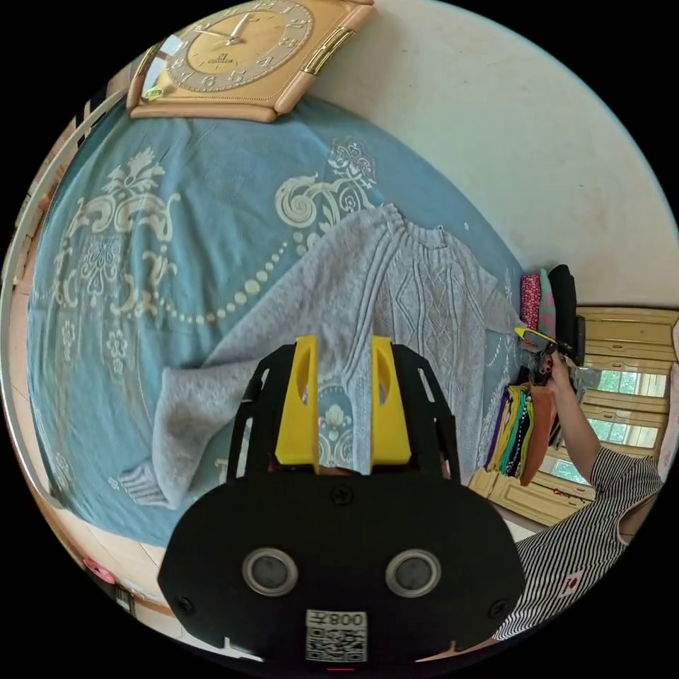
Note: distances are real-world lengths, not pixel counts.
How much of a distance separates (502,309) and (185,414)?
0.957 metres

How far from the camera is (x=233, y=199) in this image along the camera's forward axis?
0.704 ft

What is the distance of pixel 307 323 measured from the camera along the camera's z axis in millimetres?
276

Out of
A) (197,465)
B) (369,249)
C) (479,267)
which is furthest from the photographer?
(479,267)

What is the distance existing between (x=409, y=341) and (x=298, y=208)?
0.305 meters

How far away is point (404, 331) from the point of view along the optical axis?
1.188 ft

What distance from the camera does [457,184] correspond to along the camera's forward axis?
1.479ft

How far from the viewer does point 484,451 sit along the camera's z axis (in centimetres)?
64.7

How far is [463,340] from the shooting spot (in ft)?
1.498

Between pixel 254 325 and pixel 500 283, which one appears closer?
pixel 254 325

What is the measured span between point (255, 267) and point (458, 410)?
575 mm

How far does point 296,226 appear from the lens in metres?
0.264

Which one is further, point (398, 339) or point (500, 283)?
point (500, 283)

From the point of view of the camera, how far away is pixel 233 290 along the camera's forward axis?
23.3 cm

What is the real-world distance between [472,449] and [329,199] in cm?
82.3

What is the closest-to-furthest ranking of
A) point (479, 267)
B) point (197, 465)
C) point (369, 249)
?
point (197, 465)
point (369, 249)
point (479, 267)

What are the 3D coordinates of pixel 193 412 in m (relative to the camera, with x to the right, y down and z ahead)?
(-0.194, 0.088, 0.208)

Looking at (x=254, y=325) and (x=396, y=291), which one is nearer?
(x=254, y=325)

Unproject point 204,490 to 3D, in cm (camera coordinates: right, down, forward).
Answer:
(-21.1, 22.3, 21.0)

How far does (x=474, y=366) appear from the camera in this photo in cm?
49.8

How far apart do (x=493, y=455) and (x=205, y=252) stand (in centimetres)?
115.4

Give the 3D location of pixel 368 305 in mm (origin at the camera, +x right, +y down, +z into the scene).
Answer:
(44, -65, 319)

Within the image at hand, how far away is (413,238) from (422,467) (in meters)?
0.417
